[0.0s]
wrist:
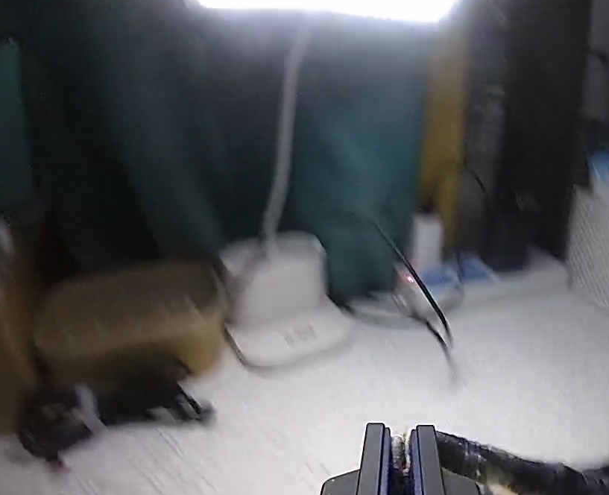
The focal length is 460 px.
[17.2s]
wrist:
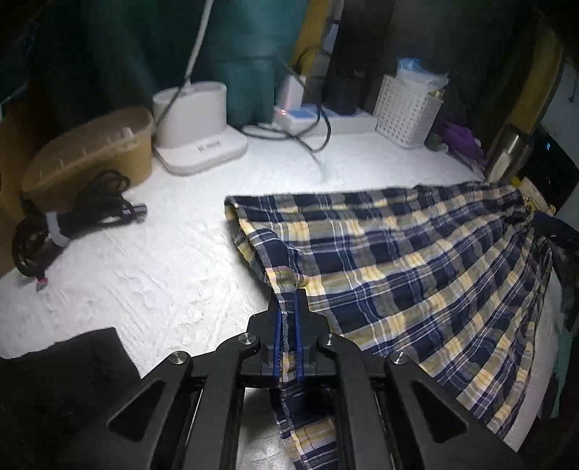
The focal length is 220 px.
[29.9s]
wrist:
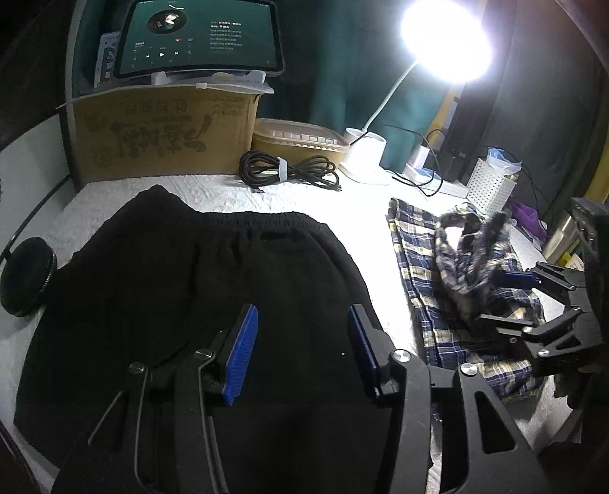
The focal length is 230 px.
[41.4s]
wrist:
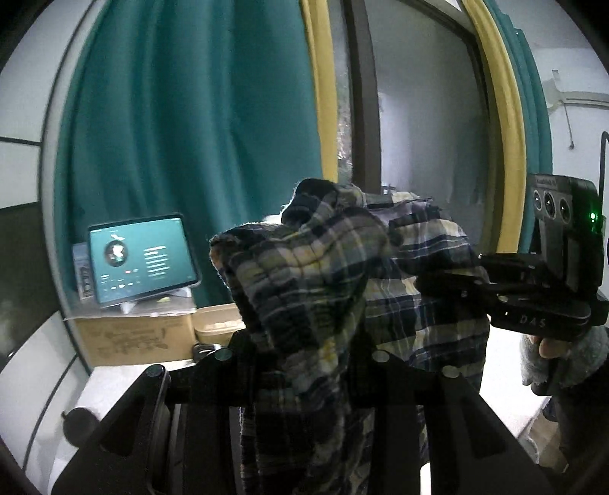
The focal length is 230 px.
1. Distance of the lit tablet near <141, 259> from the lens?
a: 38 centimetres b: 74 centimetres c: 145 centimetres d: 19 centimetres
a
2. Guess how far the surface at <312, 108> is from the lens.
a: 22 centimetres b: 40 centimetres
b
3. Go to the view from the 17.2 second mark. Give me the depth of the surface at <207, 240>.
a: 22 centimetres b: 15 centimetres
b
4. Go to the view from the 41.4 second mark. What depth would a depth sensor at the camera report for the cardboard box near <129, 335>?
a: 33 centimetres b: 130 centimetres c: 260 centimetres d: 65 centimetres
a
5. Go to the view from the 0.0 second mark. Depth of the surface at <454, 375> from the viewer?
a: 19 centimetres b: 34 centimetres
b
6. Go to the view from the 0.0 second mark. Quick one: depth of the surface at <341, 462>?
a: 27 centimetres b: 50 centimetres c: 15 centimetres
a
